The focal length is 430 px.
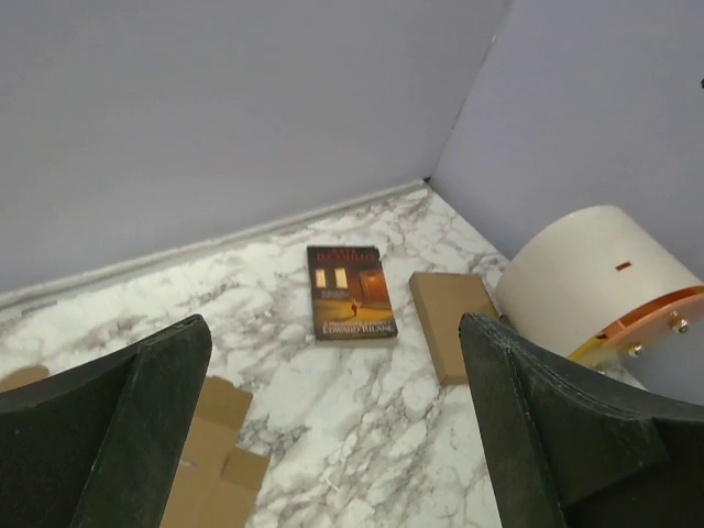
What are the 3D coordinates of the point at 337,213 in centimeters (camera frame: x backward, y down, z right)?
(-86.1, -11.1, -3.8)

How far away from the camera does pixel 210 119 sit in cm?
58.1

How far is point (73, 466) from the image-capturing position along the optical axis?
0.250ft

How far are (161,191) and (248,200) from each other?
0.498 ft

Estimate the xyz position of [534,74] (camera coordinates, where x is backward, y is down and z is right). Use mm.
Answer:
(-788, -360, 328)

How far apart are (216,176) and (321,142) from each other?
19.2 centimetres

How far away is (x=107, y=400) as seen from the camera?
0.284ft

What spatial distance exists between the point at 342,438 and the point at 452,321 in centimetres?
26.4

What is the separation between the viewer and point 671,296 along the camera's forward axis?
0.53 metres

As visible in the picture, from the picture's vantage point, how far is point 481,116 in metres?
0.90

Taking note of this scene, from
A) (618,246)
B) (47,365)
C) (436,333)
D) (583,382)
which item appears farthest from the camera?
(436,333)

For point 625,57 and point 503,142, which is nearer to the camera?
point 625,57

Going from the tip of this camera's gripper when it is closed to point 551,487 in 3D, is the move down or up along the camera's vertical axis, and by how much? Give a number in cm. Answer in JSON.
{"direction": "down", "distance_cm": 2.5}

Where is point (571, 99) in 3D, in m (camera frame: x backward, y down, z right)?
(-0.753, -0.300, 0.379)

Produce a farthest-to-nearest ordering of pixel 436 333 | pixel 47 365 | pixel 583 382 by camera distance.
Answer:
pixel 436 333, pixel 47 365, pixel 583 382

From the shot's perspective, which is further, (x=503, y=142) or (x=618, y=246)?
(x=503, y=142)

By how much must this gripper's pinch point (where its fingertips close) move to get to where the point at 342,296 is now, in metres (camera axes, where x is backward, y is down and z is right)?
(-0.552, 0.025, -0.015)

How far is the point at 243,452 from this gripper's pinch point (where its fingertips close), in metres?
0.42

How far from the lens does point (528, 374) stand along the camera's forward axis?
0.10 meters

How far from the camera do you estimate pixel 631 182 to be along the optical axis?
723mm

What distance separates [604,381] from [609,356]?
2.158 ft

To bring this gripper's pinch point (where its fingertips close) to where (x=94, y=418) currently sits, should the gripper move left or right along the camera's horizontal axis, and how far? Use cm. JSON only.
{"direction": "left", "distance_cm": 4.3}

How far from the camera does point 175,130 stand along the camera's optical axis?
1.838 feet

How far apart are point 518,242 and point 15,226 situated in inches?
33.65

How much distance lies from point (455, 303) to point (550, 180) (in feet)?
1.06

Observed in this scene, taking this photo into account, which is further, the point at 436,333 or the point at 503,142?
the point at 503,142

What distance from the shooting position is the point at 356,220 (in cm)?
86.3
